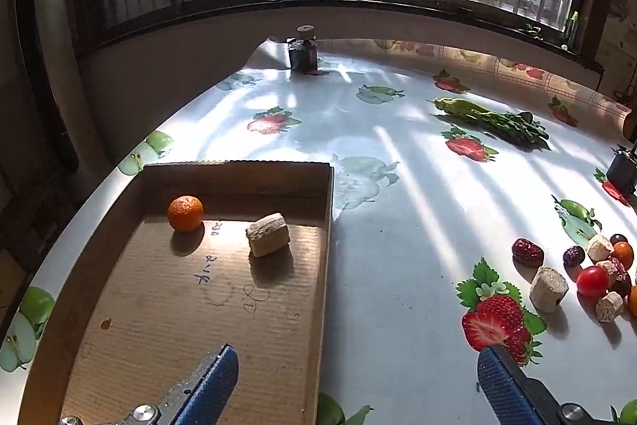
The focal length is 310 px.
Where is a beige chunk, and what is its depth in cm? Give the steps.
Pixel: (267, 234)
Edge pixels: (249, 243), (287, 226)
Span in the image = √((287 - 249)² + (243 - 226)²) = 42 px
Physical span ≈ 3.1 cm
Distance = focal length × physical span / span in the image = 310 × 3.1 / 42 = 22.9 cm
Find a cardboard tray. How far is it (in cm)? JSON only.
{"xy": [106, 230], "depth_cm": 21.4}
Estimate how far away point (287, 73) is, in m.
0.539
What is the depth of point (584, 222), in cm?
30.3
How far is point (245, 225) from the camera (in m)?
0.258
